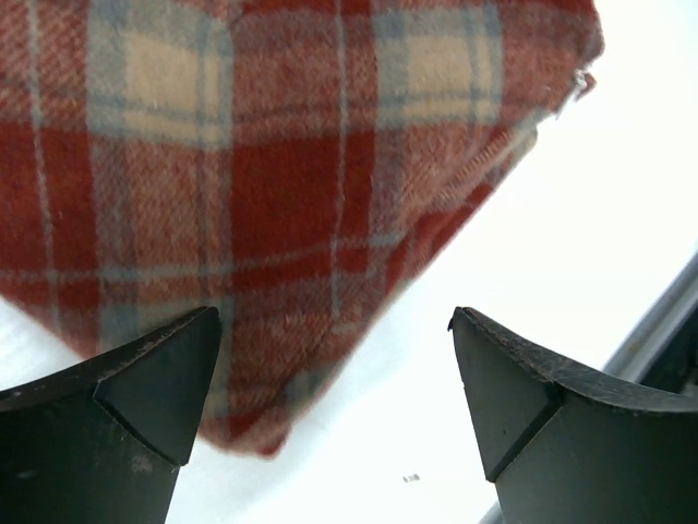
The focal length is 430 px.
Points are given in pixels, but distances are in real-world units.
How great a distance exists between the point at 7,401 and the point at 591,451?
95 millimetres

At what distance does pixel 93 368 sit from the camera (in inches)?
3.50

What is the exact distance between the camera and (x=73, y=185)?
0.381 ft

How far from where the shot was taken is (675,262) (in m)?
0.35

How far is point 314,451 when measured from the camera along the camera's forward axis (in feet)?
0.67

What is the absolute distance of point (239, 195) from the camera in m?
0.14

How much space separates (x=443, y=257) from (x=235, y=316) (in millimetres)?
122

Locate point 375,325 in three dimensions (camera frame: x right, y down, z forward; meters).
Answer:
(0.011, 0.028, 0.210)

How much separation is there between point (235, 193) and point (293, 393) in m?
0.07

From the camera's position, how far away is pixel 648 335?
33.6 centimetres

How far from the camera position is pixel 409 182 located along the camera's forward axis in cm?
14.5

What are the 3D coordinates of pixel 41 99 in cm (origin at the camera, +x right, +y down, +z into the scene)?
(-8.1, -4.4, 10.8)

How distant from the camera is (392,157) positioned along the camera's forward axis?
0.468ft

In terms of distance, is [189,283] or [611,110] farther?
[611,110]

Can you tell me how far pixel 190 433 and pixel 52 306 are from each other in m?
0.06

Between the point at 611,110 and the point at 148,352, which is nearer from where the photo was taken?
the point at 148,352

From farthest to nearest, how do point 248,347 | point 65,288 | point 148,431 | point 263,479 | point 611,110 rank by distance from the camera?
point 611,110 → point 263,479 → point 248,347 → point 65,288 → point 148,431

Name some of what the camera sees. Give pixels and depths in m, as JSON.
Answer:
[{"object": "plaid skirt", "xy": [273, 164], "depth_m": 0.135}, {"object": "white tabletop", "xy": [611, 164], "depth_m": 0.285}]
